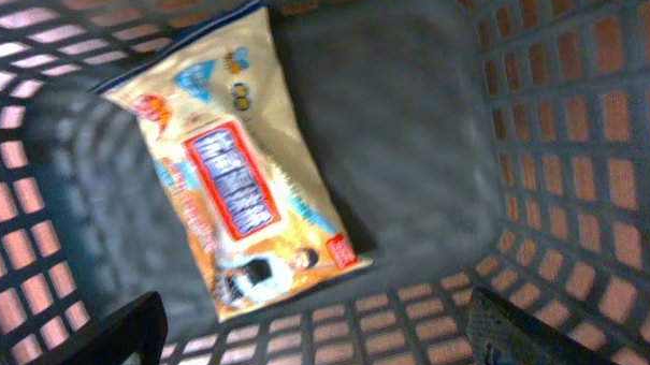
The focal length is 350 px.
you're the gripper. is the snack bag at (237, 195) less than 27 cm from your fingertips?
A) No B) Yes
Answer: B
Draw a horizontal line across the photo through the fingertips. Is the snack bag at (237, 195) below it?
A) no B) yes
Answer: A
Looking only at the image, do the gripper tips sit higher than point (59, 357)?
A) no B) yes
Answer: B
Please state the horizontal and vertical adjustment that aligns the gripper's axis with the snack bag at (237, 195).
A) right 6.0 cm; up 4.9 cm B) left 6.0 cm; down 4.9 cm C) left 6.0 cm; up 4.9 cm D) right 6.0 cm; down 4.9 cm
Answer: B
